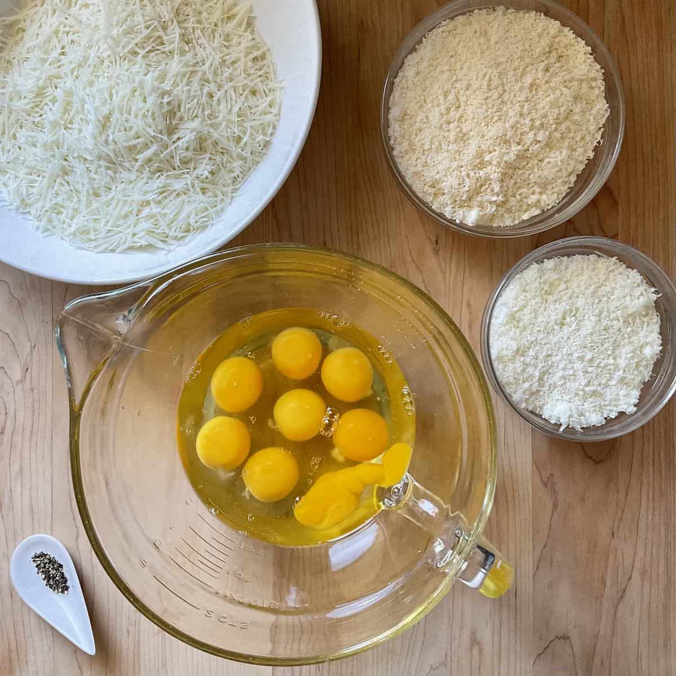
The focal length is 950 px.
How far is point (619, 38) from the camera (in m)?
0.61
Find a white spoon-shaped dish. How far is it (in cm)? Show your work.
Pixel: (49, 600)
Edge pixels: (22, 542), (92, 654)
Apparent size = √((92 - 22)² + (654 - 542)²) = 132 px
Physical size ≈ 8.4 cm
Distance from the camera = focal length · physical size / apparent size = 950 · 8.4 / 132 = 60.5 cm
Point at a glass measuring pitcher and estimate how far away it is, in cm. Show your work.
Pixel: (222, 559)
Edge pixels: (57, 339), (503, 589)
Apparent size = √((503 - 57)² + (589 - 339)²) = 511 px
Physical size ≈ 29.1 cm
Distance from the camera = focal length · physical size / apparent size = 950 · 29.1 / 511 = 54.1 cm
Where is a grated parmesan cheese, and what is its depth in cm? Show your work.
Pixel: (496, 114)
Edge pixels: (419, 195), (573, 33)
Apparent size = √((573 - 419)² + (195 - 33)²) = 224 px
Physical size ≈ 13.6 cm
Distance from the camera = focal length · physical size / apparent size = 950 · 13.6 / 224 = 57.7 cm
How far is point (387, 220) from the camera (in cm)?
60.8
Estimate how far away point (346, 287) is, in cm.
55.1
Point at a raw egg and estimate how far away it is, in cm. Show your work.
Pixel: (236, 384)
Edge pixels: (226, 410), (247, 358)
Apparent size = √((247 - 226)² + (410 - 358)²) = 56 px
Physical size ≈ 3.3 cm
Distance from the camera = focal length · physical size / apparent size = 950 · 3.3 / 56 = 56.0 cm
